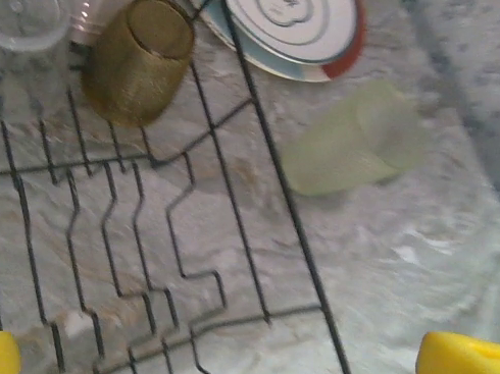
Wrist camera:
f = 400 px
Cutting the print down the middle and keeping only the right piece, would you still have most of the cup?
no

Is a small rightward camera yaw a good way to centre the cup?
no

